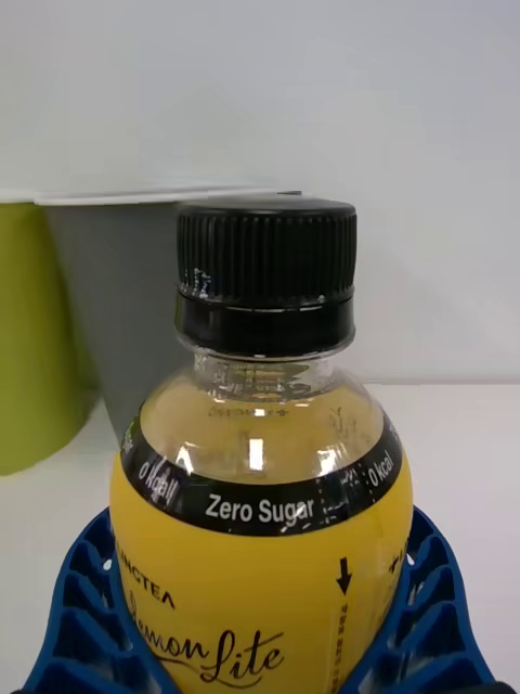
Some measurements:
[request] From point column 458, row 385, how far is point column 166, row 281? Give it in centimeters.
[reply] 37.8 centimeters.
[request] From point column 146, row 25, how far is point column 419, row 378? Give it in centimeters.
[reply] 45.7 centimeters.
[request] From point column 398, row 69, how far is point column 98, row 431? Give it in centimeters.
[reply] 44.7 centimeters.
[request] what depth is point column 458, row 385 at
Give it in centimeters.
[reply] 49.4 centimeters.
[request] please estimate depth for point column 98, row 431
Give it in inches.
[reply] 17.2 inches.
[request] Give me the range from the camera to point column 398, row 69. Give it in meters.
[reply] 0.379 meters.
